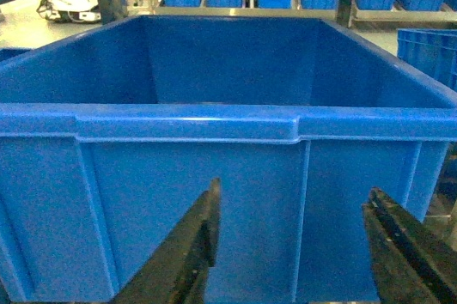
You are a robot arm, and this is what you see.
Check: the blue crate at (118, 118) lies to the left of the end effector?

yes

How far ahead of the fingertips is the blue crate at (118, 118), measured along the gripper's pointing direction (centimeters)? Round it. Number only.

9

